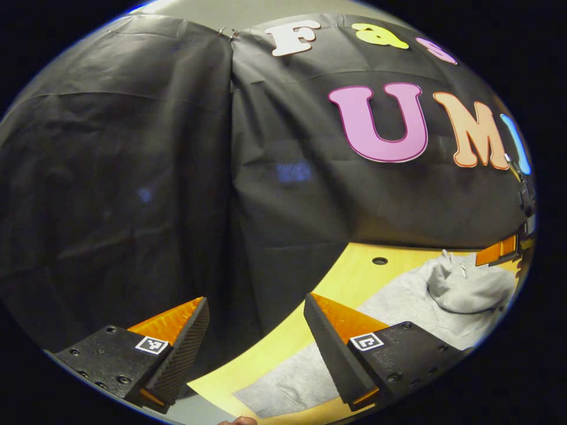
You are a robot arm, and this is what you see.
camera to the spot at pixel <283, 136> distance pls

about 65.4 cm

Length of the straight line joining the spot at pixel <240, 192> and the spot at pixel <255, 82>?

about 54.7 cm

How much more depth does the spot at pixel <254, 334> have than the spot at pixel <147, 173>?

about 48.3 cm

Q: distance between the spot at pixel <283, 136> and the spot at pixel <195, 235>?

about 50.1 cm

Which is closer to the camera if you compare the spot at pixel <300, 80> and the spot at pixel <195, 235>?

the spot at pixel <195, 235>

